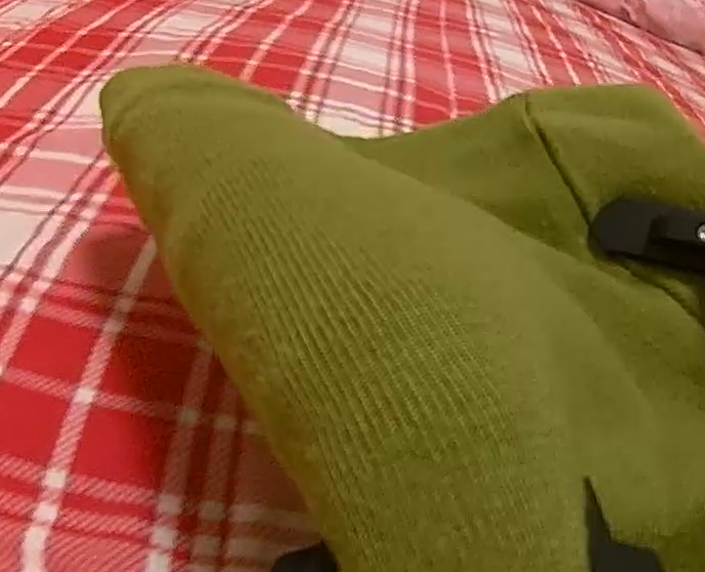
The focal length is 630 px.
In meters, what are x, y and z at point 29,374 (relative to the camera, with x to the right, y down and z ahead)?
(-0.113, 0.027, 0.196)

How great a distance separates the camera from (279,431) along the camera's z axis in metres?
0.10

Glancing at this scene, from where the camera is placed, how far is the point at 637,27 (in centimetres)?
110.1

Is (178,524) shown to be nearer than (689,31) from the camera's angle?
Yes

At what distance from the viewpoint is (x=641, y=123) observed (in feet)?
0.55

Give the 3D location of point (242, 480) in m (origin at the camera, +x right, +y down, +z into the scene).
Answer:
(-0.035, 0.058, 0.185)

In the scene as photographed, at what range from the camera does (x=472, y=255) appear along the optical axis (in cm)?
11.1

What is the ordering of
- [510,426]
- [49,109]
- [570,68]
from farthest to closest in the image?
[570,68] > [49,109] > [510,426]

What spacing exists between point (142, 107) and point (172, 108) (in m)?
0.02

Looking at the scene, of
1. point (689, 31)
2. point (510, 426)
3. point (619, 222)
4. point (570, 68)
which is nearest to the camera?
point (510, 426)

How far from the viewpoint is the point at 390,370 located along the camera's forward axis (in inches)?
3.74

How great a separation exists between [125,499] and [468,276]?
0.414 feet

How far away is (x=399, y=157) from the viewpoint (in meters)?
0.21

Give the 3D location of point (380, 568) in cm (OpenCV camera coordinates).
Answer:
(0.3, 4.0, 8.3)

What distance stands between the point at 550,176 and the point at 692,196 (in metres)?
0.04

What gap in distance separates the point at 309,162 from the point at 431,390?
0.198ft

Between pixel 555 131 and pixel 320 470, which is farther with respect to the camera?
pixel 555 131

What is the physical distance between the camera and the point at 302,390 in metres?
0.10

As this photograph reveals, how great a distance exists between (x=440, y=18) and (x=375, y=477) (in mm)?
683

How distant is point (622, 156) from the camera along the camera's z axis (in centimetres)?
16.8

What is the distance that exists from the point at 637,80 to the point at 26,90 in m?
0.68

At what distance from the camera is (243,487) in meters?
0.18

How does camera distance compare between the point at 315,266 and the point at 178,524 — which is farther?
the point at 178,524
